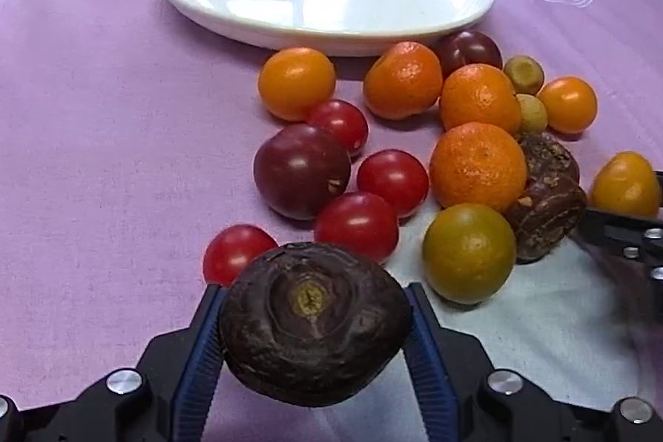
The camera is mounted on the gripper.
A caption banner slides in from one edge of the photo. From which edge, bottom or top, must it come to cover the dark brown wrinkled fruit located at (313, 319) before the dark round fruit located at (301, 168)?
Bottom
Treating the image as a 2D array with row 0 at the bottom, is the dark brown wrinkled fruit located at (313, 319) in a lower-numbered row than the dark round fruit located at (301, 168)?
Yes
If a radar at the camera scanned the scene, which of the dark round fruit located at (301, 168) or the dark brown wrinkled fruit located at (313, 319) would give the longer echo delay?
The dark round fruit
